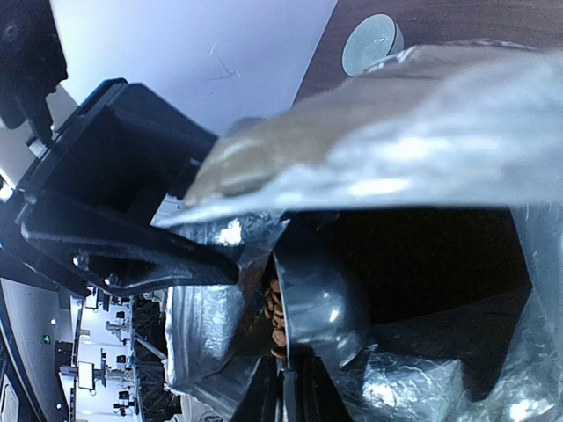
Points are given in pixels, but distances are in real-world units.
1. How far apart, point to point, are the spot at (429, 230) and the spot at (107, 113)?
32.6 cm
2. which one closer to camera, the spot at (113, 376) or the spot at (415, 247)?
the spot at (415, 247)
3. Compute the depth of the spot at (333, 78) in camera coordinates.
54.0 cm
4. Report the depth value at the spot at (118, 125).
10.7 cm
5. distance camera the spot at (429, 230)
31.7 cm
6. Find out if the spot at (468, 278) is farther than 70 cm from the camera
no
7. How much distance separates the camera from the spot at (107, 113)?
10.5 cm
